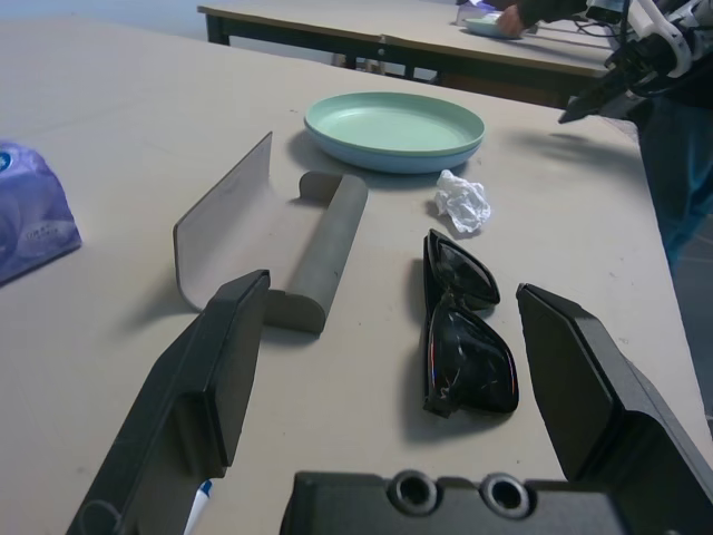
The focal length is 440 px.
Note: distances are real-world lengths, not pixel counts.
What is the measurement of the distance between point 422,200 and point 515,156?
0.562 ft

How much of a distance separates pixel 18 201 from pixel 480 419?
0.28 metres

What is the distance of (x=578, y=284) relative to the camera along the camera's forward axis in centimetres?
31.3

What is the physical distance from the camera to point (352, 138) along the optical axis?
0.48m

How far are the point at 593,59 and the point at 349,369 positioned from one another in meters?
1.08

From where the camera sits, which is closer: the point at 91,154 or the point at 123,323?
the point at 123,323

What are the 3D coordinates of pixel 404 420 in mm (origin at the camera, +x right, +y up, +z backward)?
(24, -73, -212)

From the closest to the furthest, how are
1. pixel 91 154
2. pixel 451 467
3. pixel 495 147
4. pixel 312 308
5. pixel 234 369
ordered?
pixel 234 369
pixel 451 467
pixel 312 308
pixel 91 154
pixel 495 147

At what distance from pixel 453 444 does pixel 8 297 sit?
0.26 m

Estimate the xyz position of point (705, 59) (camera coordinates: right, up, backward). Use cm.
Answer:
(38.2, 23.0, -47.4)

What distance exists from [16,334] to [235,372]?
0.21 metres

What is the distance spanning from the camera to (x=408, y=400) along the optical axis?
221mm

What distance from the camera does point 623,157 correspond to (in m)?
0.53

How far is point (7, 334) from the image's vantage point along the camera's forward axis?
0.23 metres

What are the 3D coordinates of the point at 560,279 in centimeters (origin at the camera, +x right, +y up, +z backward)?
(14.9, -0.6, -31.8)

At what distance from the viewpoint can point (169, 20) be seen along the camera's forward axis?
4.190 ft

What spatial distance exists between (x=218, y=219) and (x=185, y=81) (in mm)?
438

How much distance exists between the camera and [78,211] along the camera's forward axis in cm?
33.4

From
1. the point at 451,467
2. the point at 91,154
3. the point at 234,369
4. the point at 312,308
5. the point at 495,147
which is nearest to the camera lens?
the point at 234,369

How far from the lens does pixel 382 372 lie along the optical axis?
23.4cm

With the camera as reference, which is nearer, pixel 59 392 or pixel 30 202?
pixel 59 392

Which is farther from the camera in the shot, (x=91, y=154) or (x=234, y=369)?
(x=91, y=154)

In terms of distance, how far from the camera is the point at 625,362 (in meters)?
0.09
